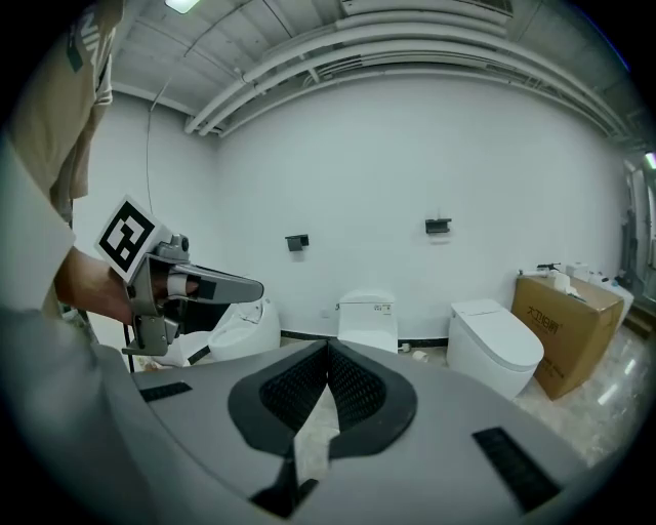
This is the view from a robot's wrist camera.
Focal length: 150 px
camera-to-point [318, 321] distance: 1.47 m
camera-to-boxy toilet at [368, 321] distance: 0.97 m
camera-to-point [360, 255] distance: 1.23 m
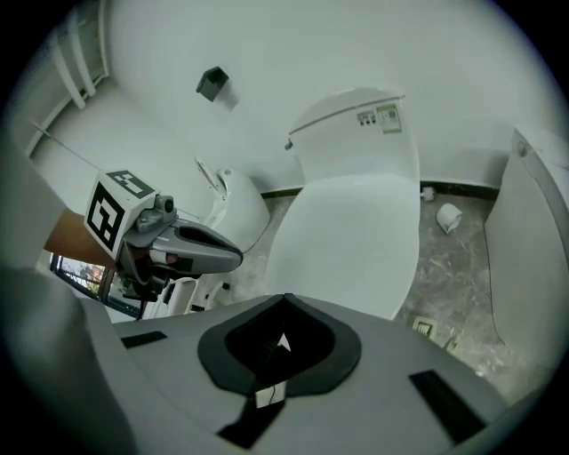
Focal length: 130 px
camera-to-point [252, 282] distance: 1.01 m
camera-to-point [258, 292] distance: 0.92 m
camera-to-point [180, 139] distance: 1.11 m
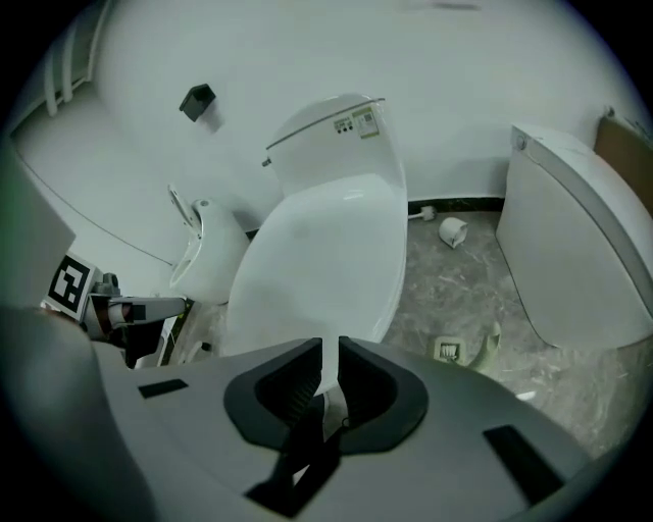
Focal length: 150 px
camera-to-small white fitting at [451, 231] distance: 0.54 m
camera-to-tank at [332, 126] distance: 0.32 m
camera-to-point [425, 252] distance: 0.63 m
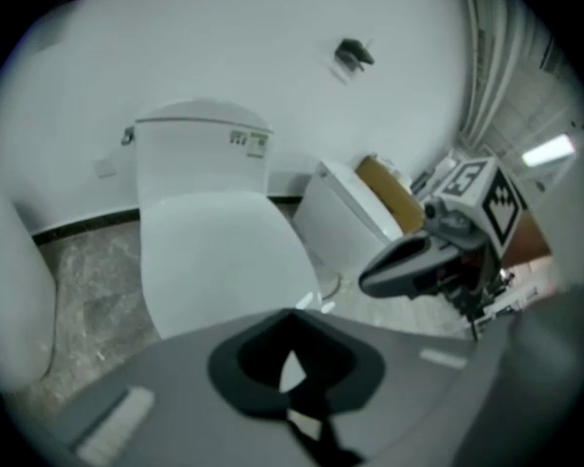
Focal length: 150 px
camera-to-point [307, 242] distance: 1.08 m
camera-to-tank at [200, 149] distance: 0.30 m
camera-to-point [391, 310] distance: 1.08 m
